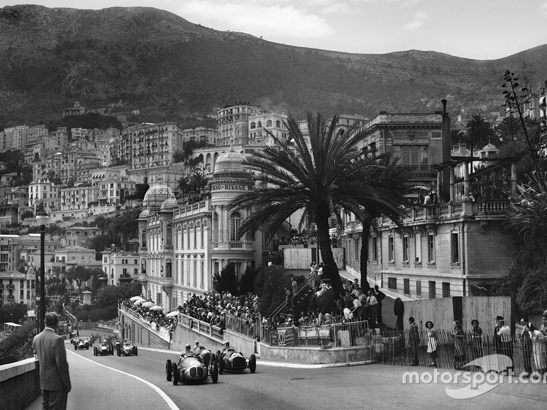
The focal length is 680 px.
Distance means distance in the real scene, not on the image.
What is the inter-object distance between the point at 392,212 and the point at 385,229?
858 cm

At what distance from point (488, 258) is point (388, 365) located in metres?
8.02

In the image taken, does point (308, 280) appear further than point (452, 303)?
Yes

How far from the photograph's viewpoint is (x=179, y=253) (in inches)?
2420

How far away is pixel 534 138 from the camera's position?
1635 inches

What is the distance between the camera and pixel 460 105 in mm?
78250

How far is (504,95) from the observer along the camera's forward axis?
6171 cm

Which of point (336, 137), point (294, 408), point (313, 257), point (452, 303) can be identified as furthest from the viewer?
point (313, 257)

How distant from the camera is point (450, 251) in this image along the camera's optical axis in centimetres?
2774

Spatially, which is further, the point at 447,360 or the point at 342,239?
the point at 342,239

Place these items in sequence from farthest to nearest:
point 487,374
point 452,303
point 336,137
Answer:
point 336,137
point 452,303
point 487,374

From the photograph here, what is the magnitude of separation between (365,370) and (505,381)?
506 cm

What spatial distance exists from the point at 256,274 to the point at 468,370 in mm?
30766

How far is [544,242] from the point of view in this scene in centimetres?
2270

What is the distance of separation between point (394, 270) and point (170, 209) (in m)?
35.4

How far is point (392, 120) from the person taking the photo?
4266cm

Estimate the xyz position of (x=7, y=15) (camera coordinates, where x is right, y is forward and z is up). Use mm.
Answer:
(-27868, 70912, 19879)

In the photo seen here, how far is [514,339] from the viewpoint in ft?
53.1

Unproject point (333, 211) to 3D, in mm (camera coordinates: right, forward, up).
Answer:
(2386, 26888, -273)

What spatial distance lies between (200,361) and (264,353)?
8474mm

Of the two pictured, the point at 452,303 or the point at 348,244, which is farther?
the point at 348,244

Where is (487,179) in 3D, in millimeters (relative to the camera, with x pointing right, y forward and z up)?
(11034, 35224, 1307)

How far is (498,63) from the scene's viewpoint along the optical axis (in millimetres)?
66129
